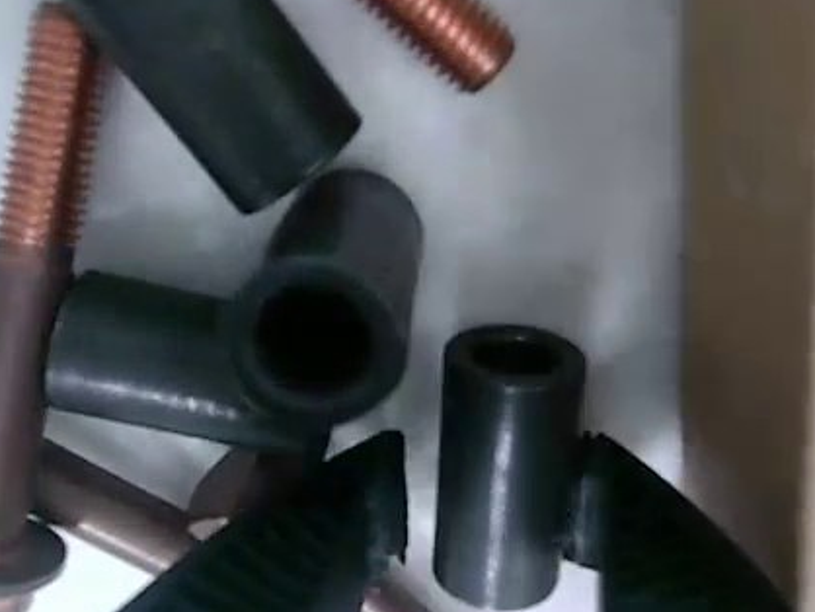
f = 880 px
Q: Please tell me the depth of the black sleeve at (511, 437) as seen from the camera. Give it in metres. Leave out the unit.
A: 0.106
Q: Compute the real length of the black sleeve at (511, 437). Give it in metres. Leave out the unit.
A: 0.036
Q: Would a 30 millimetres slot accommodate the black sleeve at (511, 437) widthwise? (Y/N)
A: Y
